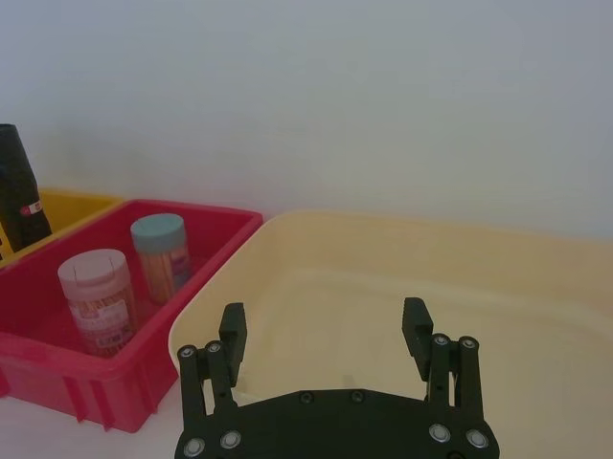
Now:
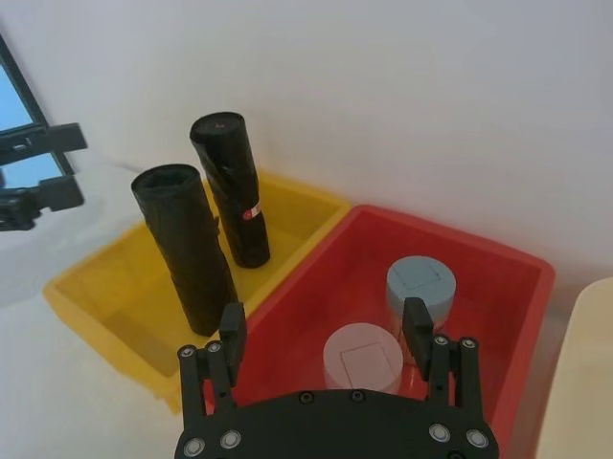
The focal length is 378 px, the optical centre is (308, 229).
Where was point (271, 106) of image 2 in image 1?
[51, 128]
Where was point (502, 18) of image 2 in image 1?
[186, 50]
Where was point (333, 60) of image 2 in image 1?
[93, 86]
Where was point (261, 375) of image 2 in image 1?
[22, 326]
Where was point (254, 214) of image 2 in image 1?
[33, 211]
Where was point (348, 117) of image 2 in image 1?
[112, 129]
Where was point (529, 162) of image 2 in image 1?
[229, 143]
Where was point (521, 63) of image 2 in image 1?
[204, 77]
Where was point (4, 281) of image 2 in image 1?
out of view
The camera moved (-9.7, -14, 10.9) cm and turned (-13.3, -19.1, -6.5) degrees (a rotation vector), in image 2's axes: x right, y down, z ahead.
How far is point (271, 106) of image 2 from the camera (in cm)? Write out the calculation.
Match in image 1: (51, 128)
Lens distortion: small
Without the rotation = (51, 128) rotated by (13.3, 19.1, 6.5) degrees = (208, 28)
Disparity in y = 28 - 106 = -78 px
Pixels from centre = 28 - 229 = -201 px
Depth = (focal length × move down - pixels from centre × move ahead) / disparity = (378 × (-14) - (-201) × 10.9) / (-78) = (-5292 - (-2190.9)) / (-78) = -3101.1 / (-78) = 39.8 cm
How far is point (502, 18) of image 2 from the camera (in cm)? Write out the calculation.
Match in image 1: (186, 50)
Lens distortion: small
Without the rotation = (186, 50) rotated by (13.3, 19.1, 6.5) degrees = (336, -69)
Disparity in x = 336 - 502 = -166 px
Pixels from centre = 336 - 308 = 28 px
Depth = (focal length × move right - pixels from centre × move ahead) / disparity = (378 × (-9.7) - 28 × 10.9) / (-166) = (-3666.6 - 305.2) / (-166) = -3971.8 / (-166) = 23.9 cm
